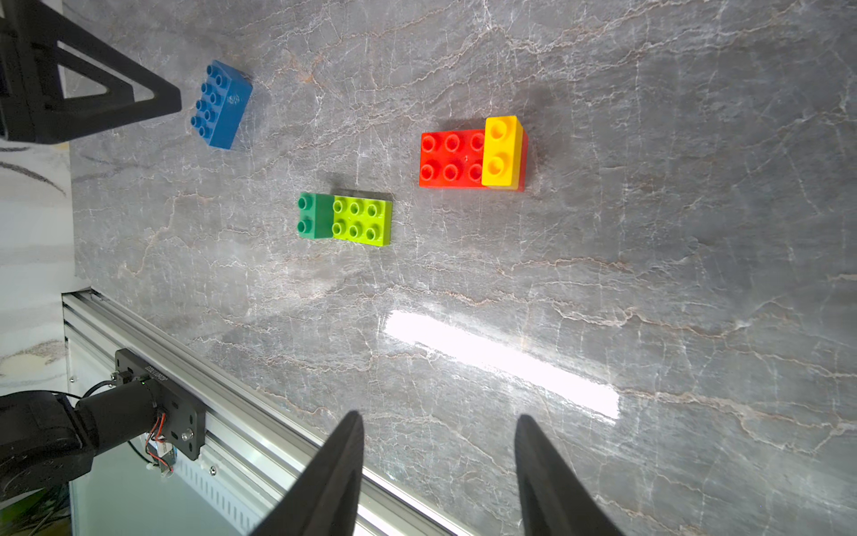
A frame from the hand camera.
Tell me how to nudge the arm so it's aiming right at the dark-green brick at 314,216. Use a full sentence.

Centering the claw on the dark-green brick at 314,216 means moving it 9.0 centimetres to the left and 1.6 centimetres up.

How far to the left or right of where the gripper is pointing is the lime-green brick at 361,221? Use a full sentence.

The left-right offset of the lime-green brick at 361,221 with respect to the end effector is 5.7 centimetres to the left.

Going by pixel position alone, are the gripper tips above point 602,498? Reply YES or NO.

YES.

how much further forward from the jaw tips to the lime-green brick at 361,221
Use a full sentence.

Measured along the approach axis, the fingertips are short of the lime-green brick at 361,221 by 15.2 centimetres.

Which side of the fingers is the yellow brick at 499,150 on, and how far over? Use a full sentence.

Lining my fingers up with the yellow brick at 499,150 takes a sideways move of 3.1 centimetres to the right.

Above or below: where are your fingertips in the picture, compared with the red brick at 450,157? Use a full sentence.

The fingertips appear below the red brick at 450,157 in the picture.

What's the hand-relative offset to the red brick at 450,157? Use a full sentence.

I can touch the red brick at 450,157 with my fingertips by moving 0.8 centimetres to the right, 5.7 centimetres up and 12.8 centimetres forward.

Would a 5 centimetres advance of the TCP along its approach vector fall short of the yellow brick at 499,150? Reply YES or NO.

YES.

